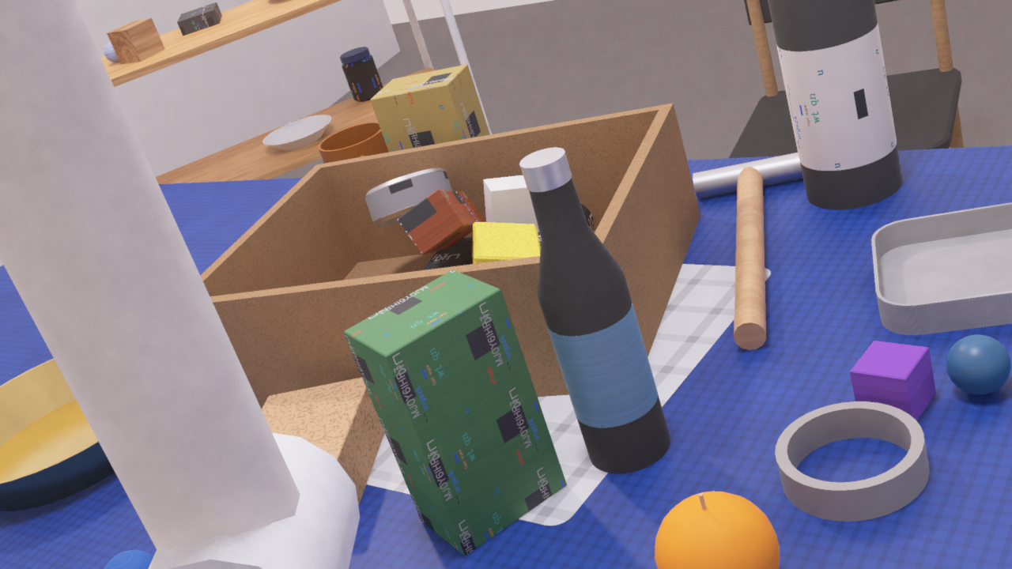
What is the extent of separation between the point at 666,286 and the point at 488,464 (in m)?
0.30

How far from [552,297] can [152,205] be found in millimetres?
361

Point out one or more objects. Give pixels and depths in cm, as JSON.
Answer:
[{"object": "hammer", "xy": [749, 235], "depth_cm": 101.8}, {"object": "ball", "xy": [978, 364], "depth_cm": 74.8}]

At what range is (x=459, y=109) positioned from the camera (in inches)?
47.98

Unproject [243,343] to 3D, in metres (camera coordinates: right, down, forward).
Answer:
(-0.228, 0.051, 1.003)

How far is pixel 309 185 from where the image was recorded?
1.22 metres

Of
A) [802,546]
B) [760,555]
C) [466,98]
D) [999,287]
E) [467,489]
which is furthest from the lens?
[466,98]

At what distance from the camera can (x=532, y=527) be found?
2.581ft

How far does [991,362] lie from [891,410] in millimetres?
73

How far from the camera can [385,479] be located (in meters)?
0.89

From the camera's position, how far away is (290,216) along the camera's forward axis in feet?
3.87

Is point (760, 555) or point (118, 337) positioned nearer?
point (118, 337)

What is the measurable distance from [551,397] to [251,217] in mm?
749

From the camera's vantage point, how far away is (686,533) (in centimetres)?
64.2

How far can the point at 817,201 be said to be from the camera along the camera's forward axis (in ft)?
3.54

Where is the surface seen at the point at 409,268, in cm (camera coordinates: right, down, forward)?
(-10.3, -1.7, 123.2)

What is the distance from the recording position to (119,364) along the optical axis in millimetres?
440
